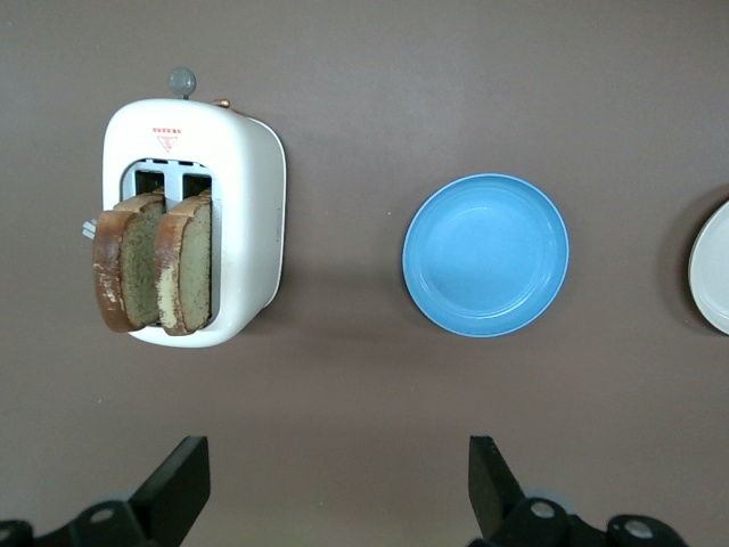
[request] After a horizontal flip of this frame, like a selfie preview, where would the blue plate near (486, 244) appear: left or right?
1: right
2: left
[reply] 2
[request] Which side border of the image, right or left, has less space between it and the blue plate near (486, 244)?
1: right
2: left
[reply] 1
